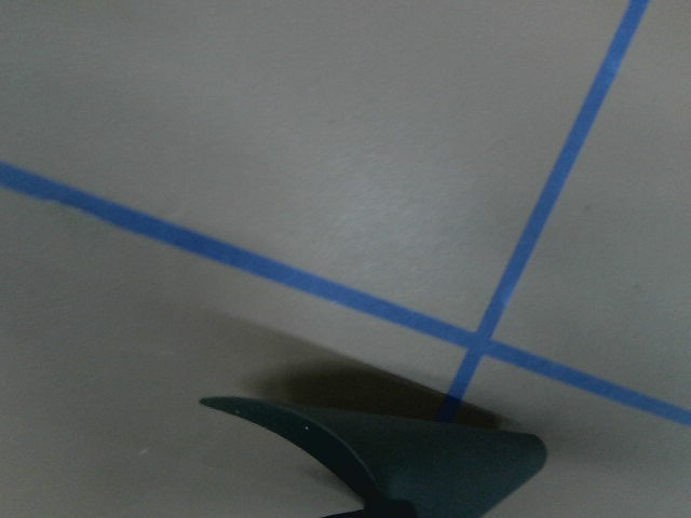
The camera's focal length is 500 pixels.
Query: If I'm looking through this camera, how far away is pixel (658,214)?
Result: Somewhere near 27.8 centimetres.
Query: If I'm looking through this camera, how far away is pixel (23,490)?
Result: Somewhere near 24.0 centimetres.
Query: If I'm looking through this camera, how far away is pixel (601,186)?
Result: Somewhere near 26.6 centimetres.
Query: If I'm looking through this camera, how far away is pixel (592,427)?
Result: Somewhere near 30.5 centimetres.
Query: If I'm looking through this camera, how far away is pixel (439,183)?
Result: Somewhere near 24.7 centimetres.
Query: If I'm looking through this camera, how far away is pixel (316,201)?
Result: Somewhere near 23.6 centimetres.
